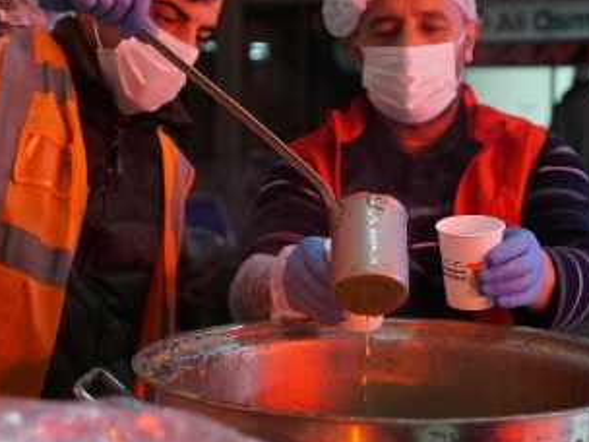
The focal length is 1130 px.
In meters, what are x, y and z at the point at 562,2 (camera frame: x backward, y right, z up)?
(-9.50, 2.26, 1.84)

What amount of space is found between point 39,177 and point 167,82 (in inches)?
13.4

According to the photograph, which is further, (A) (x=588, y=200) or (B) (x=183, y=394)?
(A) (x=588, y=200)

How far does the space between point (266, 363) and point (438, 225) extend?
1.15ft

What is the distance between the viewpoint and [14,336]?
1.76 meters

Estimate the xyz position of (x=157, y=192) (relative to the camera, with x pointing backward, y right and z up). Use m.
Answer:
(-2.05, -0.25, 0.05)

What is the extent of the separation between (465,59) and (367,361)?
33.6 inches

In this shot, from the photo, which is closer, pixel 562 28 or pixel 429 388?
pixel 429 388

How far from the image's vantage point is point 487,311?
1947 mm

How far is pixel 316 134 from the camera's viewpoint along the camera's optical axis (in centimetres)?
221

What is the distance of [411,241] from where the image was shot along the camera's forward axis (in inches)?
80.0

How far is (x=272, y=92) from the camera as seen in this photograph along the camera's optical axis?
11.1 meters

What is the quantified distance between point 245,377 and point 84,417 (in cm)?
52

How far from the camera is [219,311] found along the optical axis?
228 cm

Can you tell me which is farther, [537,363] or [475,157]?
[475,157]

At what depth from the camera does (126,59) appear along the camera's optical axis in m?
1.95

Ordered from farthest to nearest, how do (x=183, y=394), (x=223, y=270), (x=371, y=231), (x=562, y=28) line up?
(x=562, y=28) → (x=223, y=270) → (x=371, y=231) → (x=183, y=394)

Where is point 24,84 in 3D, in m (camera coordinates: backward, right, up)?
(-1.80, -0.43, 0.22)

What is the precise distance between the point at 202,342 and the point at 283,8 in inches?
384

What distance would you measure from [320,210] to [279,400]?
1.77 ft

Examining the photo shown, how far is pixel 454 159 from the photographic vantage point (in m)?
2.09

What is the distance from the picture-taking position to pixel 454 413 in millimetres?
1642

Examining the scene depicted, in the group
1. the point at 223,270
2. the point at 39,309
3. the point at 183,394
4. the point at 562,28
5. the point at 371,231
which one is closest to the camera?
the point at 183,394
